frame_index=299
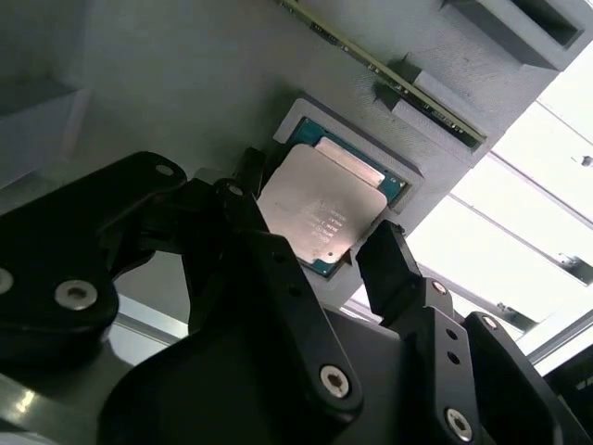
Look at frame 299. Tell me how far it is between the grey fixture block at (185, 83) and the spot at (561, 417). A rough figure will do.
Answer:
They're about 15 cm apart.
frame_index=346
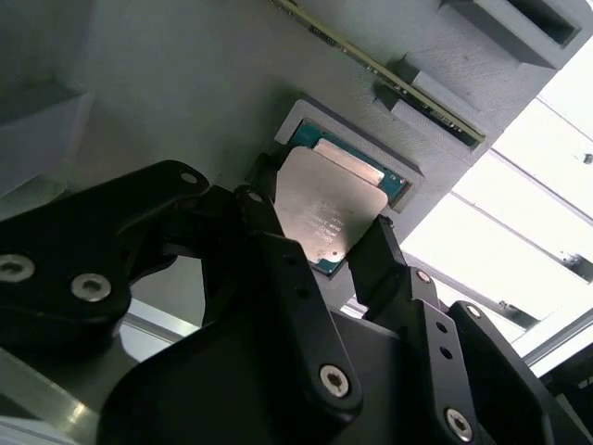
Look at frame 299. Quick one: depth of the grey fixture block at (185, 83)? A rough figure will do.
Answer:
Maybe 13 cm.
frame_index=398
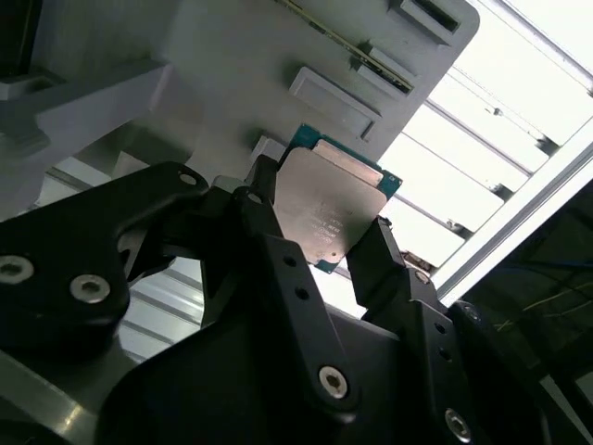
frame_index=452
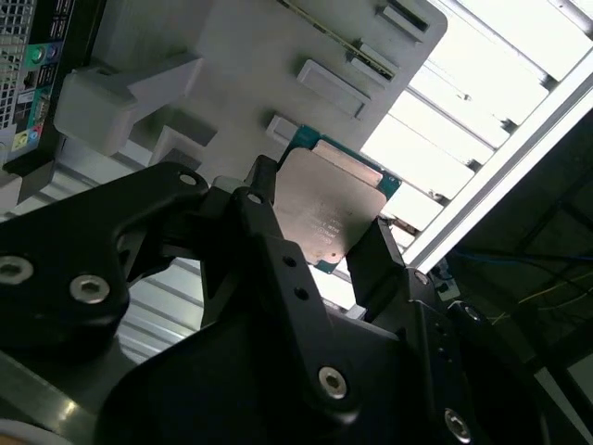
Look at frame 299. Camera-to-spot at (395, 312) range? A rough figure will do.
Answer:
Around 11 cm.
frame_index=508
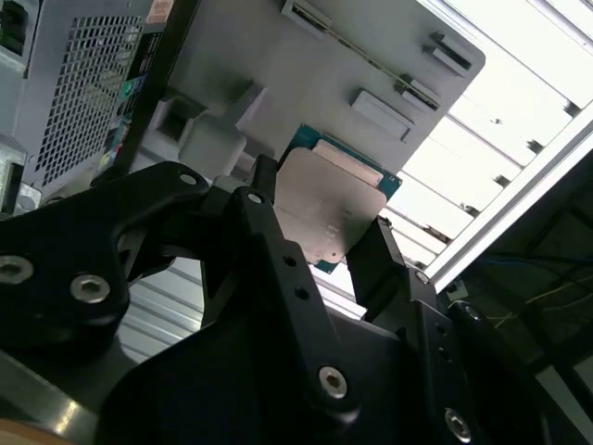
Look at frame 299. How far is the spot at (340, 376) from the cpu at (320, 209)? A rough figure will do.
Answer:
They're about 9 cm apart.
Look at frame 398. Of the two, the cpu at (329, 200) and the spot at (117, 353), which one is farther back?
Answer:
The cpu at (329, 200) lies farther out.
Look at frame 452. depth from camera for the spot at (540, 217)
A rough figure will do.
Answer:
Somewhere near 120 cm.
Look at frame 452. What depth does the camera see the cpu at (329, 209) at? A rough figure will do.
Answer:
About 14 cm.
